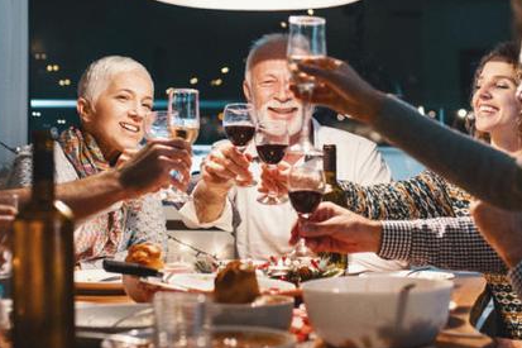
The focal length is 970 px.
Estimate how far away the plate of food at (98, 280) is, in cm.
232.6
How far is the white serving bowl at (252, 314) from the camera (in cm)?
148.6
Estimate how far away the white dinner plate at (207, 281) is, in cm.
201.6
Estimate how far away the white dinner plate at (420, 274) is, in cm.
240.4
